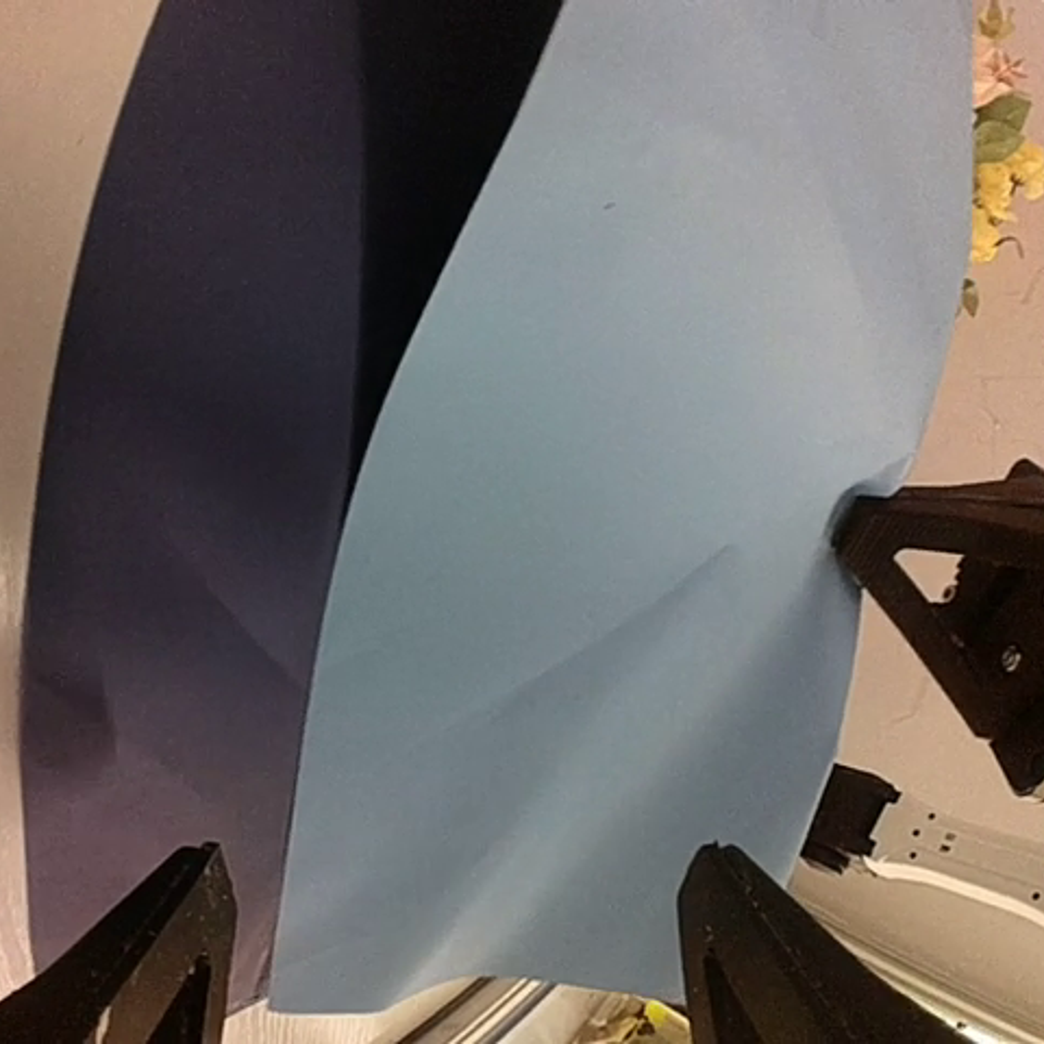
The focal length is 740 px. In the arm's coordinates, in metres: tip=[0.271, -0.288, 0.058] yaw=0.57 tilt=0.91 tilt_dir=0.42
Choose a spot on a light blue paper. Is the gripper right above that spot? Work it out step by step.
Light blue paper: at (583, 664)
Going straight down, the gripper lands at: (233, 709)
Gap right in the image ≈ 0.071 m
Gap up in the image ≈ -0.026 m (measured parallel to the ground, though from here the point appears above the landing spot)
Image right, in the arm's axes = (cos(yaw), sin(yaw)) = (cos(0.57), sin(0.57)) = (0.842, 0.540)
Image up, in the arm's axes = (-sin(yaw), cos(yaw)) = (-0.540, 0.842)
Move = gap right · image right + gap up · image up = 0.071 · (0.842, 0.540) + (-0.026) · (-0.540, 0.842) = (0.074, 0.016) m
Target = tip + move = (0.271, -0.288) + (0.074, 0.016) = (0.345, -0.272) m
Distance to move = √(0.074² + 0.016²) = 0.076 m
Lined up (within 0.02 m)? 0.076 ≥ 0.02, so no
